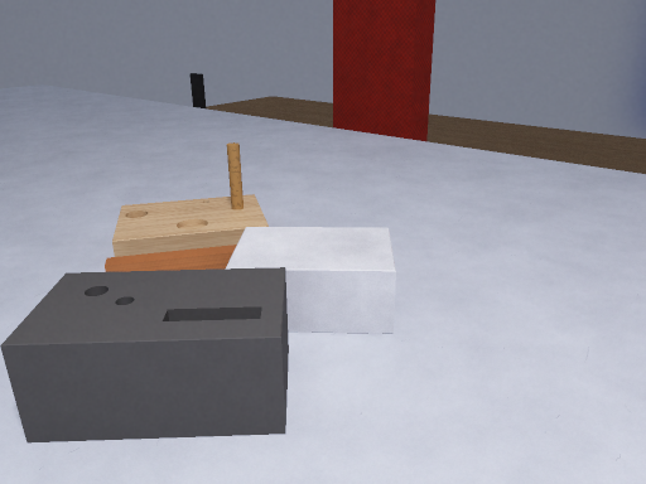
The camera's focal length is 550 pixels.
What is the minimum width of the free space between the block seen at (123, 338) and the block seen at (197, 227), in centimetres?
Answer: 14 cm.
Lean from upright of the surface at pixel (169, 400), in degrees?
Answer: 0 deg.
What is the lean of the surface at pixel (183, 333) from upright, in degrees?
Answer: 89 deg.
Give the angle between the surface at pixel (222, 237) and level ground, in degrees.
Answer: 89 deg.
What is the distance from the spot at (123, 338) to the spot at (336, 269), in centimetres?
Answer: 14 cm.
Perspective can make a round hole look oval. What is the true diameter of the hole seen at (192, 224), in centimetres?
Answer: 3 cm.
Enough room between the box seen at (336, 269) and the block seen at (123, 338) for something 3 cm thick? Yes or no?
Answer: No.
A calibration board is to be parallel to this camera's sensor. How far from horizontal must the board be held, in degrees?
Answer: 67 deg.
